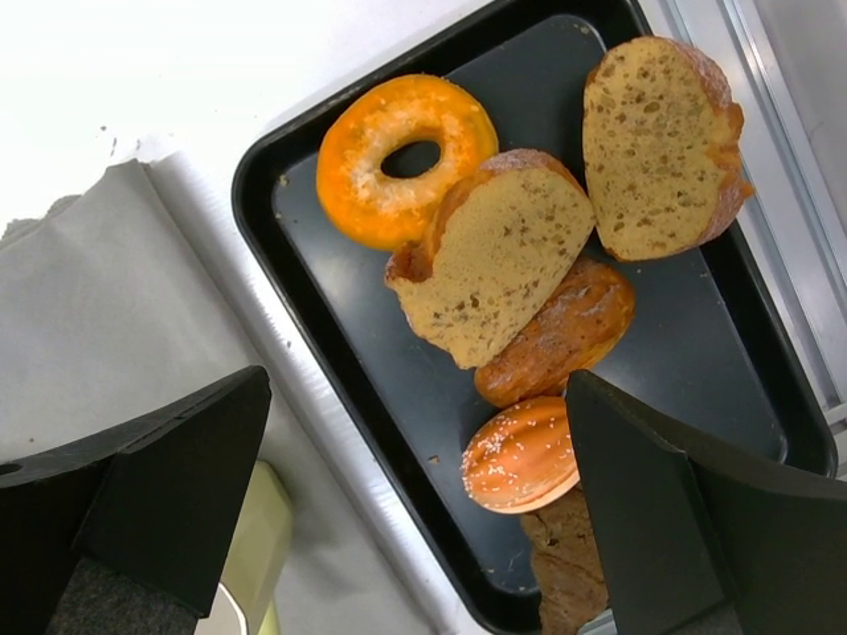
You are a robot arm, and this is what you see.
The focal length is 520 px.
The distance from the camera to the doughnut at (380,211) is 26.8 centimetres.
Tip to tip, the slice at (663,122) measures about 10.6 centimetres.
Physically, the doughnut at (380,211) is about 9.4 centimetres in length.
